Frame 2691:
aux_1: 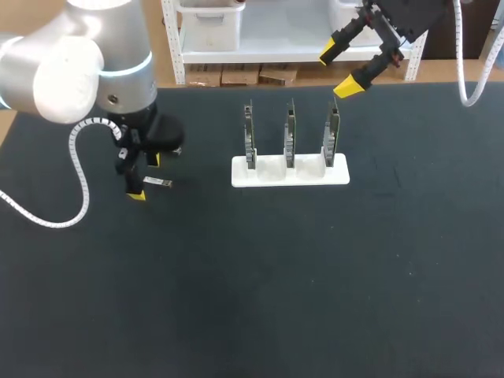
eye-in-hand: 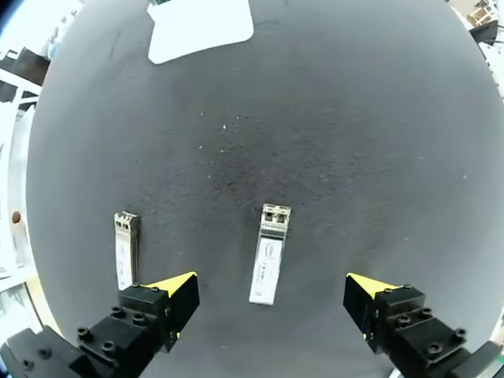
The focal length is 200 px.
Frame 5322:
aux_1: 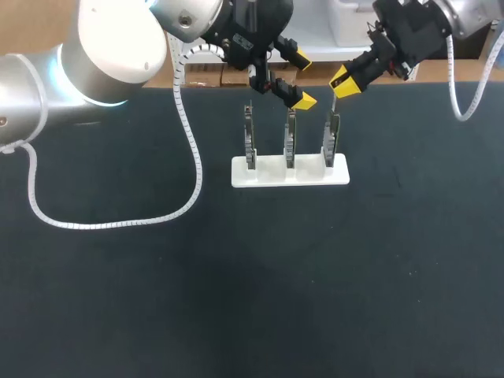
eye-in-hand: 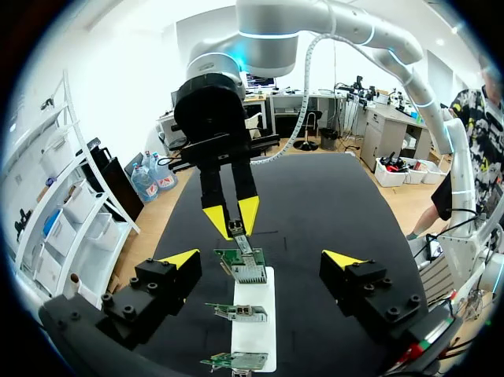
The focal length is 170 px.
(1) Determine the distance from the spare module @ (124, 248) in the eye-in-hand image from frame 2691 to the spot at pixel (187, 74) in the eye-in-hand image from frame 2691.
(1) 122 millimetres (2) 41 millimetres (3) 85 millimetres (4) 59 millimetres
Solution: 1
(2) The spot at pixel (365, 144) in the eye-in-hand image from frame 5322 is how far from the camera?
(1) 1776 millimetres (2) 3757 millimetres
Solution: 1
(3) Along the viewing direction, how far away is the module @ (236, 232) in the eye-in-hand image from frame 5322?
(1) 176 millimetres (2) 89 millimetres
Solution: 1
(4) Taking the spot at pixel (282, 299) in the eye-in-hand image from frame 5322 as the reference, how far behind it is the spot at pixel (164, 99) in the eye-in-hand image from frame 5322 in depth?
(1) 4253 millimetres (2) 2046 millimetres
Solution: 2
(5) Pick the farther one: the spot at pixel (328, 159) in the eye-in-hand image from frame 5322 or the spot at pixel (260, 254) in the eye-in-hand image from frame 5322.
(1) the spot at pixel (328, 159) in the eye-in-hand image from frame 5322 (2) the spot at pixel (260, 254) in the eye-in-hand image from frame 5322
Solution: 1
